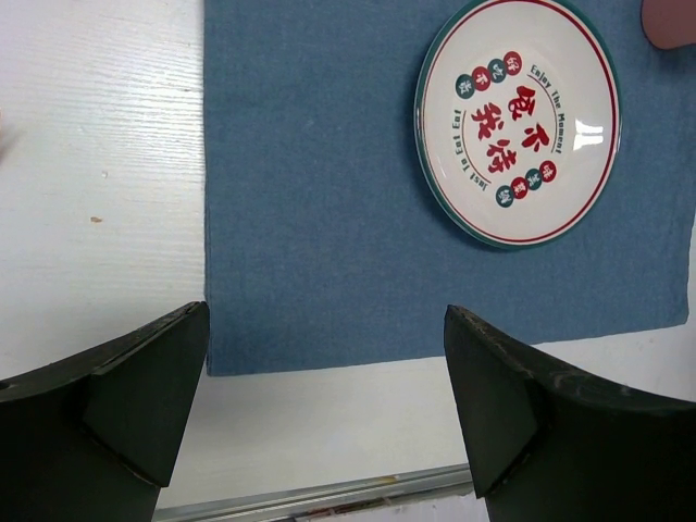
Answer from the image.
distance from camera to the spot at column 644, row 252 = 0.422 m
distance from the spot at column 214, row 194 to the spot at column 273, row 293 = 0.080 m
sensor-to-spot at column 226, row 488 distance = 0.321 m
